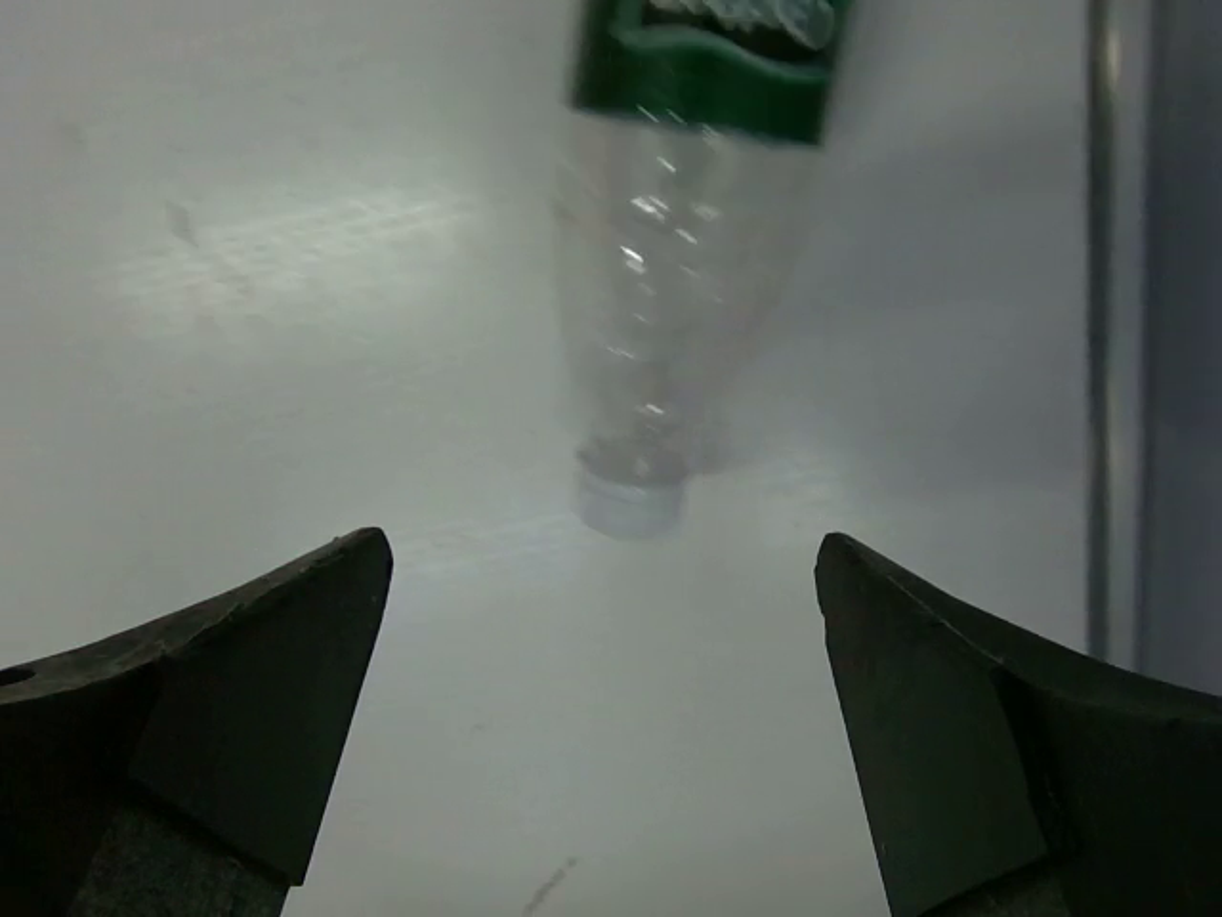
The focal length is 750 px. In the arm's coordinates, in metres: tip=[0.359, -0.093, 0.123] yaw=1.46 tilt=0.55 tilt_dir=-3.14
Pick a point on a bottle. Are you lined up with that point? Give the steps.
Bottle: pixel (697, 100)
Where the gripper would land: (634, 413)
Error right in the picture ~ 0.019 m
Error up in the picture ~ 0.086 m
Picture right, in the arm's axes = (cos(yaw), sin(yaw)) = (cos(1.46), sin(1.46)) = (0.111, 0.994)
Picture up, in the arm's axes = (-sin(yaw), cos(yaw)) = (-0.994, 0.111)
Move = error right * picture right + error up * picture up = 0.019 * (0.111, 0.994) + 0.086 * (-0.994, 0.111) = (-0.083, 0.028) m
New position = tip + move = (0.359, -0.093) + (-0.083, 0.028) = (0.276, -0.065) m
Distance to move = sqrt((-0.083)**2 + 0.028**2) = 0.088 m
Lined up (within 0.02 m)? 0.088 >= 0.02, so no
